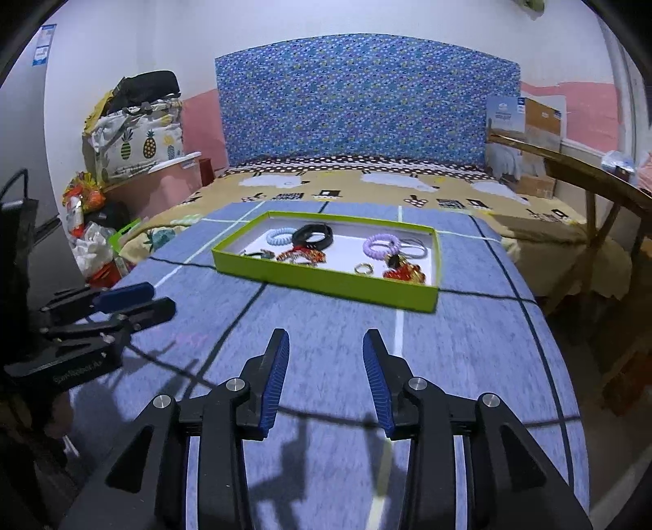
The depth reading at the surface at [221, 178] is 123.8 cm.
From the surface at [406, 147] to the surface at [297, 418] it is 151.8 cm.
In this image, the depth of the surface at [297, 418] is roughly 15.5 cm.
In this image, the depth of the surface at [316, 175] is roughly 109.3 cm.
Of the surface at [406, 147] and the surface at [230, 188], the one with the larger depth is the surface at [406, 147].
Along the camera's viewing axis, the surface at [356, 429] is 14.6 cm out.
